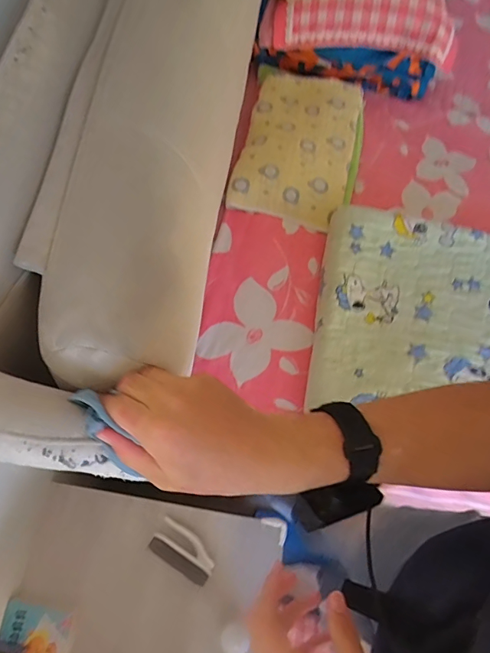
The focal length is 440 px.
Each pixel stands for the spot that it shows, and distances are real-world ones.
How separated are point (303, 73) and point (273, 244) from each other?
19.85 inches

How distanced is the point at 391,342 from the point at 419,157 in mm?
489

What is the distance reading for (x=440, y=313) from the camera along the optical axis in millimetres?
932

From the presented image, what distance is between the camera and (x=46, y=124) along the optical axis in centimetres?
42.7

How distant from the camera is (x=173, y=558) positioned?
0.777 metres

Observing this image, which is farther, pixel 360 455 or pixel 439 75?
pixel 439 75

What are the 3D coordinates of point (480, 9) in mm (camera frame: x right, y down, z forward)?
(626, -848, 1242)

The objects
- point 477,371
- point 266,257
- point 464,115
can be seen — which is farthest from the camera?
point 464,115

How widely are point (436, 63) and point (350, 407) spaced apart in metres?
1.041

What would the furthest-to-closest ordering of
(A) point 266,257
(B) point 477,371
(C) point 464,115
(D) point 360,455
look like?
1. (C) point 464,115
2. (A) point 266,257
3. (B) point 477,371
4. (D) point 360,455

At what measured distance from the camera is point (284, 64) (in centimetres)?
119.2

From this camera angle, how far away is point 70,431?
1.054ft

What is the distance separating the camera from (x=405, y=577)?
0.480m

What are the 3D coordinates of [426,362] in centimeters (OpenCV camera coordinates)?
(35.4, 7.1, 88.2)

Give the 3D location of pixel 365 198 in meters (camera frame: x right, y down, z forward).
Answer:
(0.283, -0.302, 1.066)

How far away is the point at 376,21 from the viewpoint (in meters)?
1.046

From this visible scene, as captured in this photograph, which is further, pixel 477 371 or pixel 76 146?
pixel 477 371

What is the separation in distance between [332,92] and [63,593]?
4.140 feet

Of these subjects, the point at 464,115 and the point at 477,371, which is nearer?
the point at 477,371

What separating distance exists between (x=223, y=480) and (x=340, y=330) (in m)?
0.636

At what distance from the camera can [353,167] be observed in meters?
1.061

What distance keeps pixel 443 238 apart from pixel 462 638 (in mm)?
793

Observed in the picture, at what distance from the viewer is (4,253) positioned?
376 millimetres
